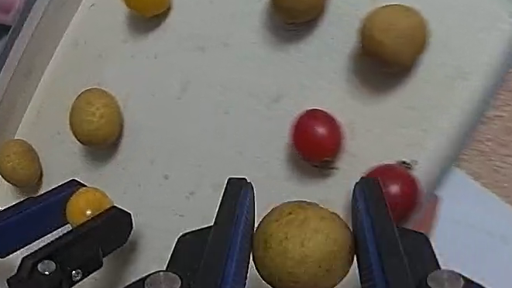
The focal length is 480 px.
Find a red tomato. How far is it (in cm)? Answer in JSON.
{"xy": [314, 134], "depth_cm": 17.3}
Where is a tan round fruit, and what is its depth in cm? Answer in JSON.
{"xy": [301, 242], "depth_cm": 10.8}
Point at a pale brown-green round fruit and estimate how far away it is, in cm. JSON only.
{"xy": [94, 117], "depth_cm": 20.1}
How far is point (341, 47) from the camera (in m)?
0.191
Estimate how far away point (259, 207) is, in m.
0.192
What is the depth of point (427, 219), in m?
0.174
